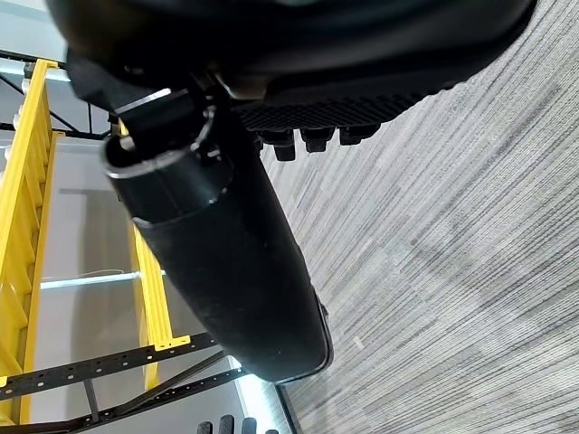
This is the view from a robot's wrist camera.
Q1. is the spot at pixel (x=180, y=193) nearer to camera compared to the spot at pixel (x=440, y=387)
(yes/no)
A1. yes

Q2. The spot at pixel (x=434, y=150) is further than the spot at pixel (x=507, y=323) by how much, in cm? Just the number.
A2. 11.2

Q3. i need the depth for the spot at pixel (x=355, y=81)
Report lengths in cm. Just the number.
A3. 5.3

